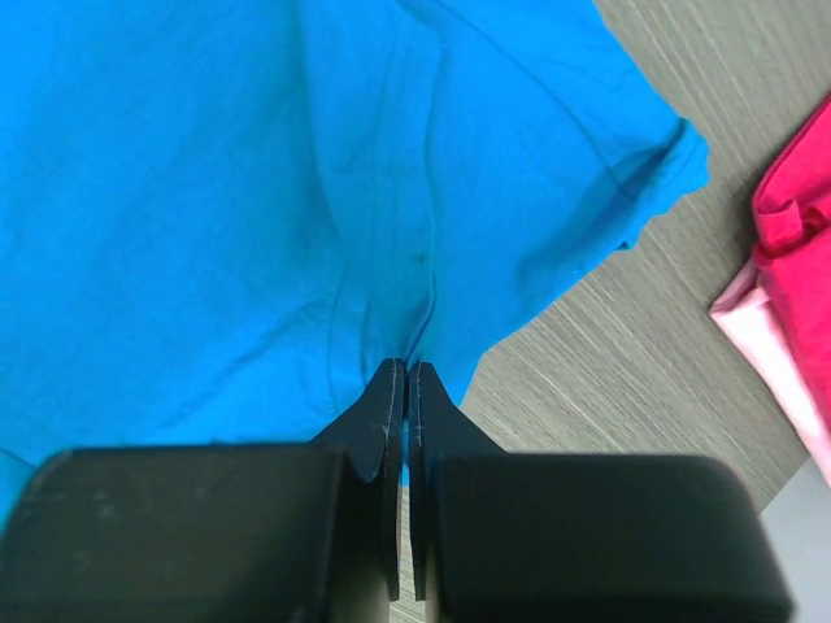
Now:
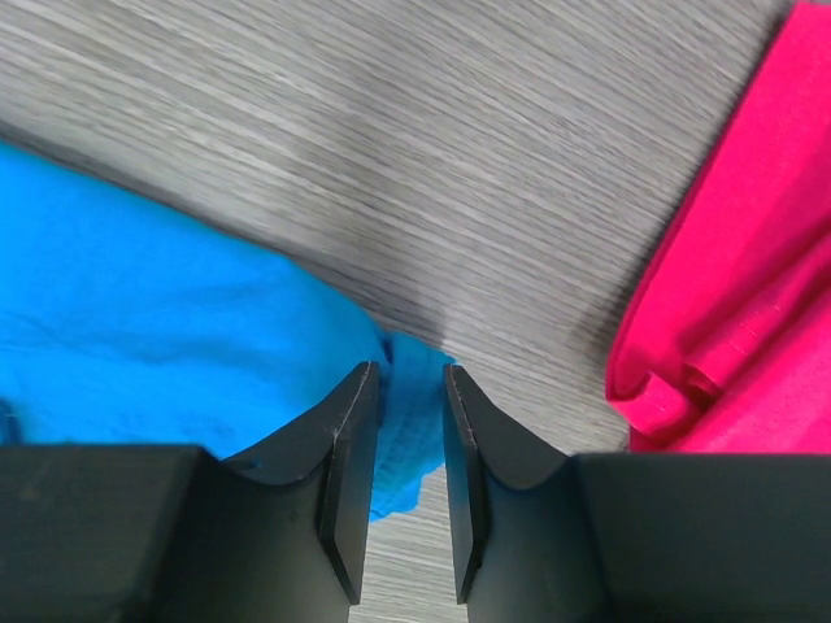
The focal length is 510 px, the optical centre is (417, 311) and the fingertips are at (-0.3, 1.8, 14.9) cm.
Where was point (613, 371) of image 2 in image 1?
[758, 201]
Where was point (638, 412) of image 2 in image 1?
[775, 225]
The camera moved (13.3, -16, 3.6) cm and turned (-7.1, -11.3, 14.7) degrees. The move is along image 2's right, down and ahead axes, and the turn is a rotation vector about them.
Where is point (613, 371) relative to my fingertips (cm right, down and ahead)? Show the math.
Same point in image 1: (758, 201)
Lens distortion: small
With the camera's turn undone = (758, 201) rotated by (7.1, 11.3, -14.7) degrees = (891, -11)
Shift in y = -11 − 371 = -382 px
Pixels from centre = -11 − 311 = -322 px
Depth = (focal length × move down − pixels from centre × move ahead) / shift = (510 × (-16) − (-322) × 3.6) / (-382) = (-8160 − (-1159.2)) / (-382) = -7000.8 / (-382) = 18.3 cm
Right of the camera = (x − centre x) × depth / focal length = (613 − 417) × 18.3 / 510 = 7.0 cm
Down from the camera = (y − centre y) × depth / focal length = (371 − 311) × 18.3 / 510 = 2.2 cm
From the fingertips = (right, down, depth) − fingertips = (7.0, 2.2, 18.3) − (-0.3, 1.8, 14.9) = (7.3, 0.4, 3.4) cm
Between the fingers? no
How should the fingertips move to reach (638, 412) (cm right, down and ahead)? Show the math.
Same point in image 1: (775, 225)
Lens distortion: small
With the camera's turn undone = (775, 225) rotated by (7.1, 11.3, -14.7) degrees = (920, 11)
Shift in y = 11 − 412 = -401 px
Pixels from centre = 11 − 311 = -300 px
Depth = (focal length × move down − pixels from centre × move ahead) / shift = (510 × (-16) − (-300) × 3.6) / (-401) = (-8160 − (-1080)) / (-401) = -7080 / (-401) = 17.7 cm
Right of the camera = (x − centre x) × depth / focal length = (638 − 417) × 17.7 / 510 = 7.7 cm
Down from the camera = (y − centre y) × depth / focal length = (412 − 311) × 17.7 / 510 = 3.5 cm
From the fingertips = (right, down, depth) − fingertips = (7.7, 3.5, 17.7) − (-0.3, 1.8, 14.9) = (8.0, 1.7, 2.8) cm
Between the fingers? no
